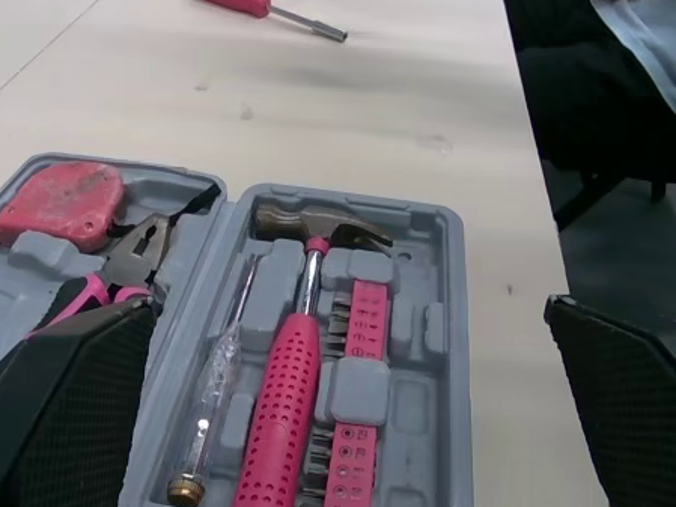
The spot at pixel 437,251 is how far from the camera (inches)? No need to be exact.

12 inches

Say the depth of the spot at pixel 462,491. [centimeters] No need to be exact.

21 centimeters

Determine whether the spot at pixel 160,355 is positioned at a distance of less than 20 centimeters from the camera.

no

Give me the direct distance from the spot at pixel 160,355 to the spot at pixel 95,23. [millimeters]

409 millimeters

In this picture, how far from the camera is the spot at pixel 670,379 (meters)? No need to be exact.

0.07 meters

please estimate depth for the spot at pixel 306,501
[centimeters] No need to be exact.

21 centimeters

